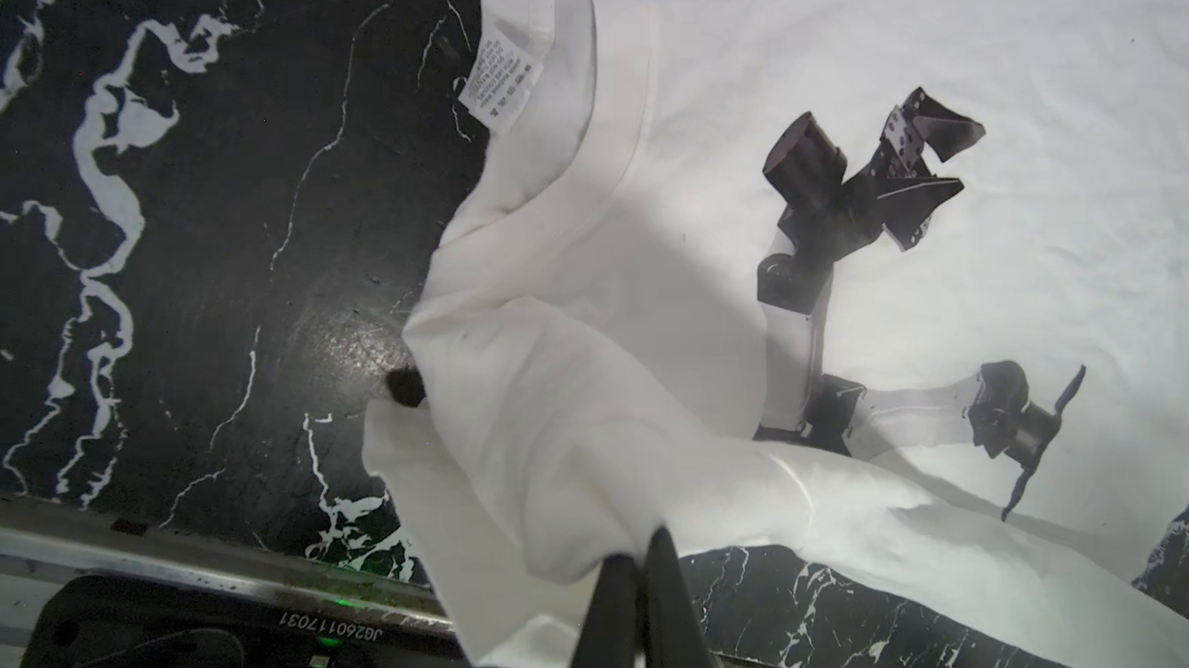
1. depth check: the small sewn label at pixel (503, 76) vs the white t-shirt at pixel (1115, 250), which is farther
white t-shirt
2. how long is the thing, the small sewn label at pixel (503, 76)
Measure in centimetres. Number only.
3.2
3. Determine the distance from the small sewn label at pixel (503, 76) to the white t-shirt at pixel (1115, 250). Measure in centimetres. Number only.
39.0
